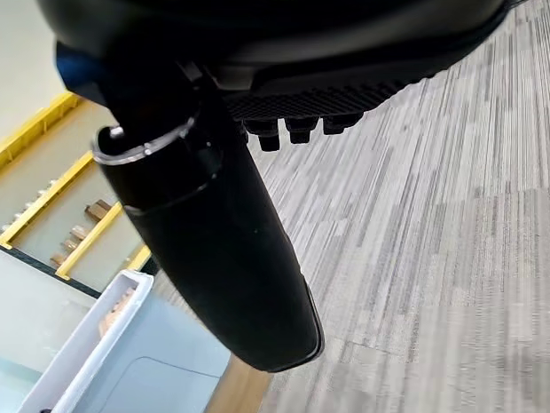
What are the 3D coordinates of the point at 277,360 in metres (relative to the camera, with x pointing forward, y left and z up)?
(0.078, -0.001, -0.045)

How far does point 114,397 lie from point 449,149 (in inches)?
40.80

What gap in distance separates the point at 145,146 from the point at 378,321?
2.243 feet

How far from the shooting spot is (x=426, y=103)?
42.72 inches

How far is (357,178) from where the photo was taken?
3.537 ft

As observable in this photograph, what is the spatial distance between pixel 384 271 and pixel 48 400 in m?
0.917

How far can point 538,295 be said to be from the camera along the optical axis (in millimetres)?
451

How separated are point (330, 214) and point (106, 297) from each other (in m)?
0.789

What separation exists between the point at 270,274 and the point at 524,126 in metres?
0.945

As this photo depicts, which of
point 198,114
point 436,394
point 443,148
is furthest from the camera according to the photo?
point 443,148

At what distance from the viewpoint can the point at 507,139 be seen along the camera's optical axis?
0.710m

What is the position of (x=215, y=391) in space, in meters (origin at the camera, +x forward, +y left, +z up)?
(0.597, 0.136, -0.420)

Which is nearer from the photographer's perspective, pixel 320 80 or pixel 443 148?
pixel 320 80

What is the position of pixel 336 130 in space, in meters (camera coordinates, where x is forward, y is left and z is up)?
(0.119, -0.027, 0.034)

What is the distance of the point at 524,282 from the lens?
0.477m

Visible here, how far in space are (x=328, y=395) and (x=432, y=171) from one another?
26.78 inches

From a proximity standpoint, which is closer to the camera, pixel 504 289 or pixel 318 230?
pixel 504 289

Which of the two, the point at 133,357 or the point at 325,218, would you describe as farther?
the point at 325,218

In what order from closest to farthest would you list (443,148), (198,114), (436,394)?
(198,114) < (436,394) < (443,148)

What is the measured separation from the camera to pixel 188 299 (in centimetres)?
6.6

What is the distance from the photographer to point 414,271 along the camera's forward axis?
0.642 meters

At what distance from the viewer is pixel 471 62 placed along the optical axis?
1.044 m

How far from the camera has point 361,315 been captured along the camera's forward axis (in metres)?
0.656
